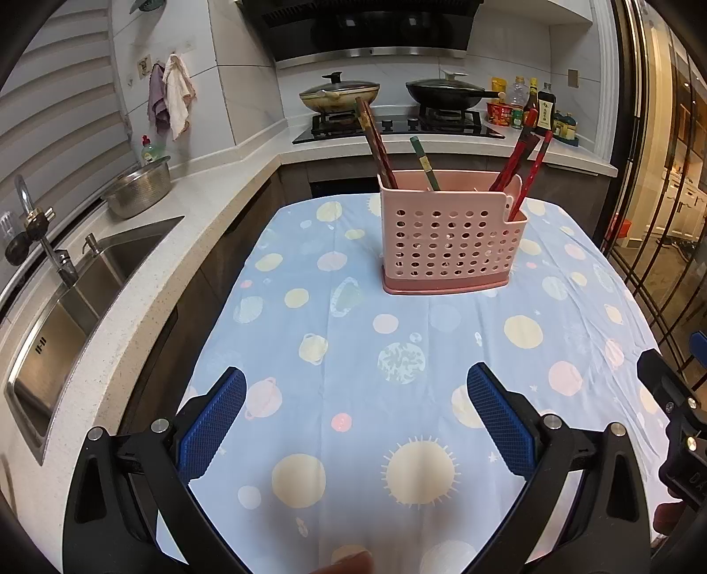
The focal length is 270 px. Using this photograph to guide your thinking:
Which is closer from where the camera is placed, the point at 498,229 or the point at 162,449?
the point at 162,449

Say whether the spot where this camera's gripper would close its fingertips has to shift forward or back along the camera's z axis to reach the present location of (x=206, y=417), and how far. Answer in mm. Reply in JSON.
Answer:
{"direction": "back", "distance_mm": 57}

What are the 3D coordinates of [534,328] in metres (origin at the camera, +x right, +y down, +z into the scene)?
(0.227, 0.052, 0.285)

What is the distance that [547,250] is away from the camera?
39.0 centimetres

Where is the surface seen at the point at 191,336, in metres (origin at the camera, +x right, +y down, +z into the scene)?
(-0.273, 0.083, 0.393)

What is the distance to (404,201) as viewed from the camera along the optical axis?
0.867 ft

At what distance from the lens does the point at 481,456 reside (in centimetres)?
19.3

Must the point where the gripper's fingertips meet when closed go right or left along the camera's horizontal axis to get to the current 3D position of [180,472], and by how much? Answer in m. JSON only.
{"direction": "left", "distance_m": 0.049}

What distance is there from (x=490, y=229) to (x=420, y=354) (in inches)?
6.44

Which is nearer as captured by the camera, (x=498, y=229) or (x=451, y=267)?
(x=498, y=229)

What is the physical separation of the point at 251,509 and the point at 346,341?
0.691ft

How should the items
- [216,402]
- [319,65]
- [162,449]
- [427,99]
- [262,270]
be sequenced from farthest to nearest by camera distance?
[319,65] → [427,99] → [262,270] → [216,402] → [162,449]

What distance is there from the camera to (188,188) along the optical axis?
2.188ft

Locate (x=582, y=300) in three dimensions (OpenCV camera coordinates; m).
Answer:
(0.342, 0.021, 0.301)

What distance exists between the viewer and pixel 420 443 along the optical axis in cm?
21.3

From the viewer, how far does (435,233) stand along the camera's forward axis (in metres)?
0.291

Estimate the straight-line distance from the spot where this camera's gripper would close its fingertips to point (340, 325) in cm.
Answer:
19.3

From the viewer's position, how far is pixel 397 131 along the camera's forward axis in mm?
789

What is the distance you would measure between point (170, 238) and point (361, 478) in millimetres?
505

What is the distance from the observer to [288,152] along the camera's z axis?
30.17 inches

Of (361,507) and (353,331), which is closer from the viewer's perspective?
(361,507)

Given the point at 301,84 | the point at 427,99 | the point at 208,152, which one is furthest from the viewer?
the point at 301,84

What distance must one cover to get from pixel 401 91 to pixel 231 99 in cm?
80.7

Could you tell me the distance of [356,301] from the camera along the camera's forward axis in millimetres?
349

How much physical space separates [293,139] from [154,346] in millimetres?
885

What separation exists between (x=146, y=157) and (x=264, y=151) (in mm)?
468

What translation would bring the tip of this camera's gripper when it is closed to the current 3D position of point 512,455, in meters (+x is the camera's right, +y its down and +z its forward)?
(0.052, 0.021, -0.065)
